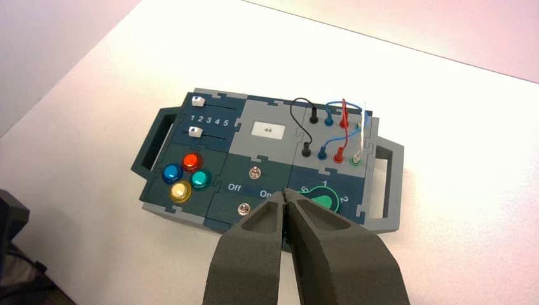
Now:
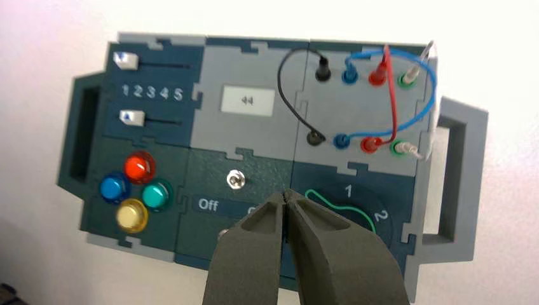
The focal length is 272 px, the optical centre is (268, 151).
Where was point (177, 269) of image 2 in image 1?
[190, 257]
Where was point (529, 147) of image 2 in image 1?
[443, 185]
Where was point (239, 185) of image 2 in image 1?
[256, 177]
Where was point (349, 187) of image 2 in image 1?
[325, 181]
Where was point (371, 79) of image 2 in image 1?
[340, 124]
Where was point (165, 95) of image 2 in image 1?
[217, 122]
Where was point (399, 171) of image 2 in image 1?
[355, 174]
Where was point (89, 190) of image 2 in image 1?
[153, 174]
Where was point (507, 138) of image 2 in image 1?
[430, 178]
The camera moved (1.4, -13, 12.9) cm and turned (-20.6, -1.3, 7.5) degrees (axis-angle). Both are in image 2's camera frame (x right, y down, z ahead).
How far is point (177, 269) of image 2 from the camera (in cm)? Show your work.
In image 1: (190, 257)
Lens distortion: small
Corrected for the turn = (190, 257) rotated by (20.6, 1.3, -7.5) degrees = (209, 162)
Disparity in y = 162 − 269 = -107 px
Pixels from centre = 162 − 151 = 11 px
Depth = (focal length × move down − pixels from centre × move ahead) / disparity = (272 × (-13) − 11 × 12.9) / (-107) = (-3536 − 141.9) / (-107) = -3677.9 / (-107) = 34.4 cm
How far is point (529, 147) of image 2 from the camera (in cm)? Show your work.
In image 1: (443, 185)
Lens distortion: small
Corrected for the turn = (443, 185) rotated by (20.6, 1.3, -7.5) degrees = (455, 61)
Disparity in y = 61 − 147 = -86 px
Pixels from centre = 61 − 151 = -90 px
Depth = (focal length × move down − pixels from centre × move ahead) / disparity = (272 × (-13) − (-90) × 12.9) / (-86) = (-3536 − (-1161)) / (-86) = -2375 / (-86) = 27.6 cm
